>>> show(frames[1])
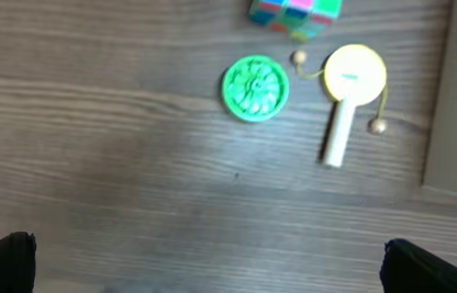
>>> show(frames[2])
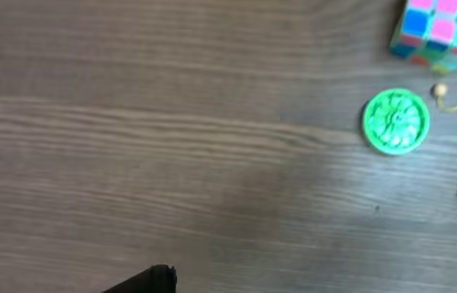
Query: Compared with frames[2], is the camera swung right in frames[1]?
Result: Yes.
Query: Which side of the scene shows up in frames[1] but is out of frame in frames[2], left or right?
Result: Right.
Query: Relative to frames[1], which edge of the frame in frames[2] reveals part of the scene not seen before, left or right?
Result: Left.
